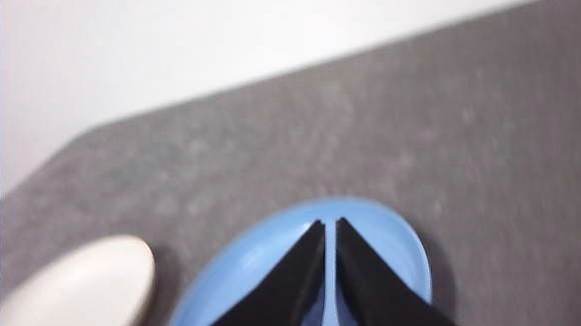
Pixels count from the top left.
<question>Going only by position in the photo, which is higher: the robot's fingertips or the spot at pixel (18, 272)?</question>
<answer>The robot's fingertips are higher in the photo.</answer>
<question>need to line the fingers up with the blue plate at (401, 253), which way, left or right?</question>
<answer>Right, judging by the image.</answer>
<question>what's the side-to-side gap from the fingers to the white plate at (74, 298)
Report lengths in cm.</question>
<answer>Roughly 25.6 cm left.</answer>
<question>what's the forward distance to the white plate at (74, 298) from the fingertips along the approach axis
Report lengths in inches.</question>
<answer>Approx. 10.2 in.</answer>
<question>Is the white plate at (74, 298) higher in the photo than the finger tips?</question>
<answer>No.</answer>
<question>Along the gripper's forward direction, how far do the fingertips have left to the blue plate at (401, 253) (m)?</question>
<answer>About 0.177 m, forward only.</answer>
